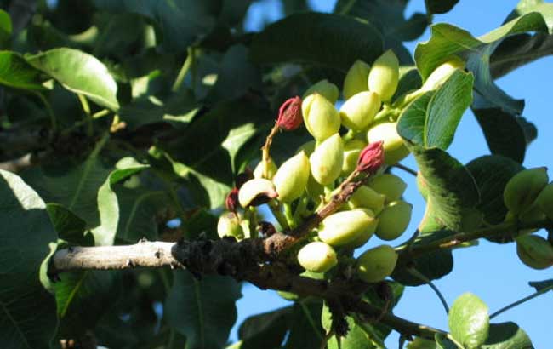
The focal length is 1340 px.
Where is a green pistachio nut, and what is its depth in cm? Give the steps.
Pixel: (346, 226)
Opposite edges: (319, 234), (375, 220)
Size in pixels = sqrt((375 - 319)^2 + (234 - 220)^2) = 58 px
Real size: about 2.1 cm
Depth = focal length * real size / size in pixels = 1340 * 2.1 / 58 = 48.5 cm
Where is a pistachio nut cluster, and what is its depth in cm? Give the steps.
Pixel: (330, 173)
Opposite edges: (305, 268), (383, 54)
Size in pixels = sqrt((383 - 305)^2 + (268 - 54)^2) = 228 px
Real size: about 8.8 cm
Depth = focal length * real size / size in pixels = 1340 * 8.8 / 228 = 51.7 cm
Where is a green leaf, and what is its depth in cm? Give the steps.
Pixel: (316, 42)
Opposite edges: (252, 42), (381, 40)
Size in pixels = sqrt((381 - 252)^2 + (42 - 40)^2) = 129 px
Real size: about 6.3 cm
Depth = focal length * real size / size in pixels = 1340 * 6.3 / 129 = 65.4 cm
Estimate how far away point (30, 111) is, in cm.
78.8
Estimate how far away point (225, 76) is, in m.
0.715
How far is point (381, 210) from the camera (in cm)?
52.2
